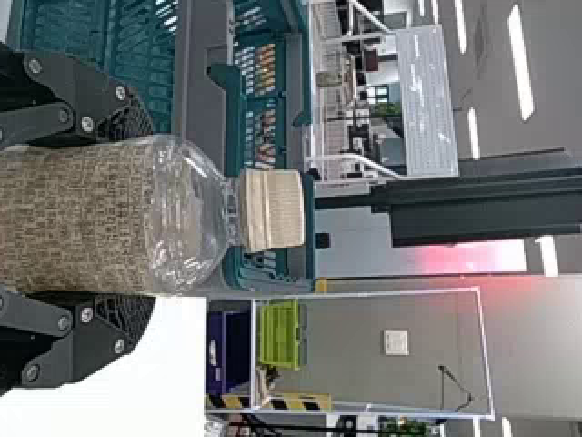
greater camera distance (the point at <441, 357>, the point at <548, 132>) ... the point at <548, 132>
the point at <522, 372> camera depth ... 6 feet
range to the point at <328, 345> ... 7 feet
d(the point at <441, 357>, the point at <542, 321>) ... 2 feet
the point at <402, 306> depth (from camera) ... 7 feet
camera depth of the point at <542, 321> ... 6 feet
range to the point at <346, 261> ... 8 feet
